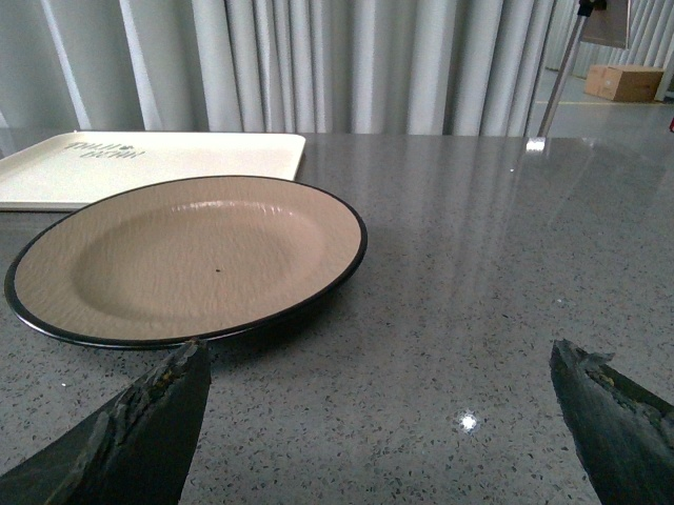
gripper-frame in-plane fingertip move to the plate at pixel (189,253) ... left by 0.12 meters; down by 0.09 meters
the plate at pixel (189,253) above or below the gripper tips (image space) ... above
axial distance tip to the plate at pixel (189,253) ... 0.20 meters
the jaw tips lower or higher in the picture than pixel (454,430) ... higher
